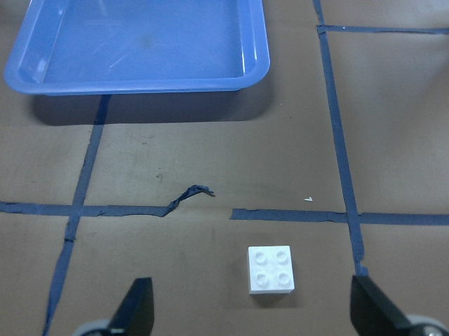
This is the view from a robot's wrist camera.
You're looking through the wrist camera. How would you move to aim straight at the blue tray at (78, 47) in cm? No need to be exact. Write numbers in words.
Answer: eighteen centimetres left and eighteen centimetres up
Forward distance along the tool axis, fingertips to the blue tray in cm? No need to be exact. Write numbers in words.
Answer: twenty-four centimetres
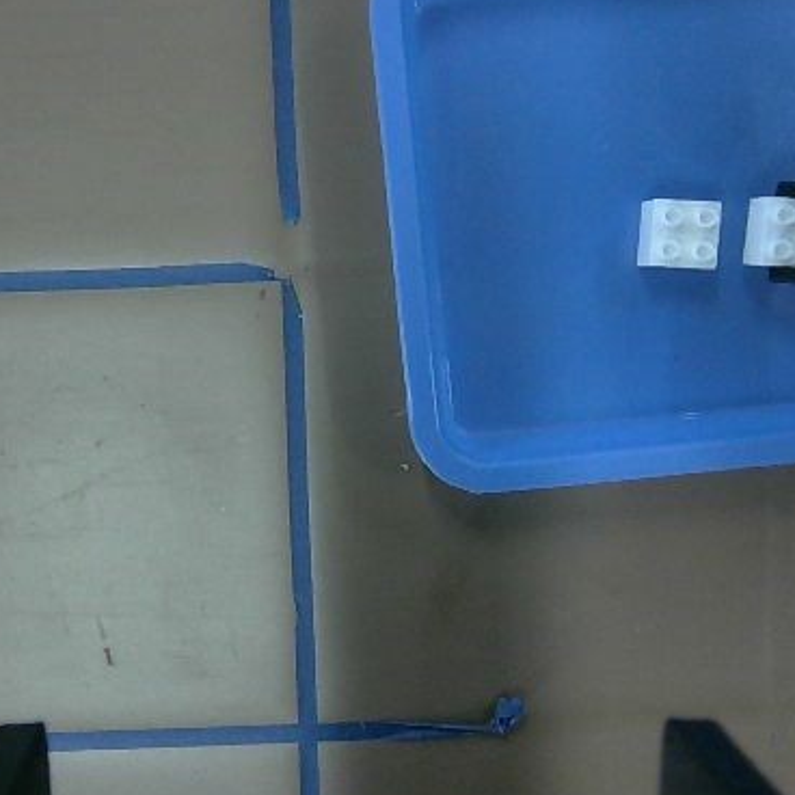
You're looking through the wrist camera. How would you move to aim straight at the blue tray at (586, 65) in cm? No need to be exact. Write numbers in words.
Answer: fourteen centimetres right and seventeen centimetres up
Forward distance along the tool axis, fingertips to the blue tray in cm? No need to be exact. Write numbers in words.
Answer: thirty-five centimetres
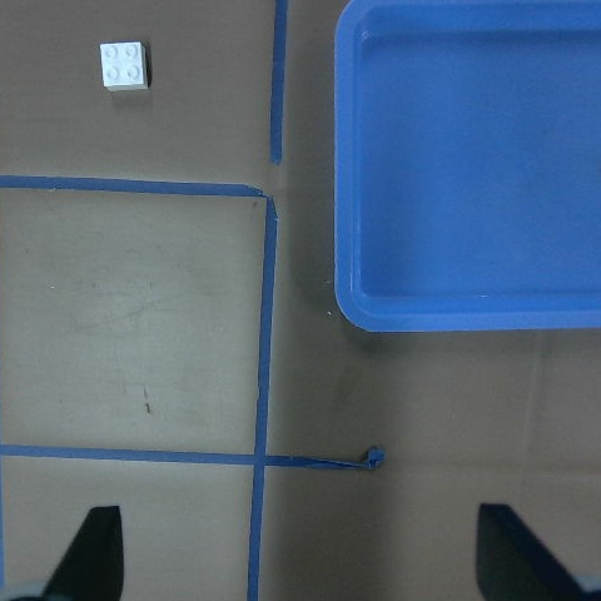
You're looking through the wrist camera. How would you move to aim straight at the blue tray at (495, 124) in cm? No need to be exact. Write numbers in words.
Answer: nineteen centimetres right and seventeen centimetres up
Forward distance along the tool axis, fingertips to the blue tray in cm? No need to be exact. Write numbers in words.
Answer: thirty-four centimetres
